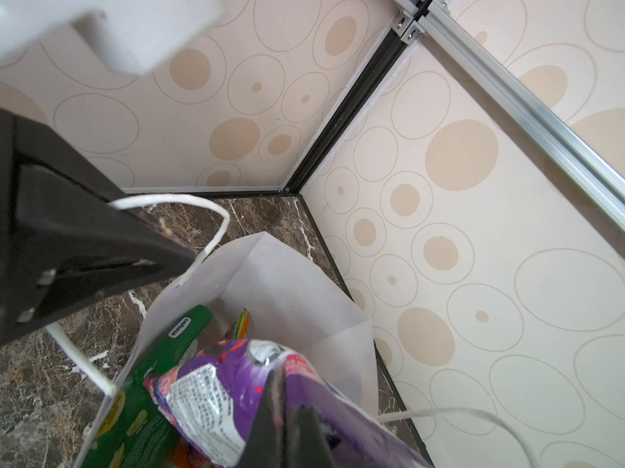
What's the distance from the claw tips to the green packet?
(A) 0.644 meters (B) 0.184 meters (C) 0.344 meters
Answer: (B)
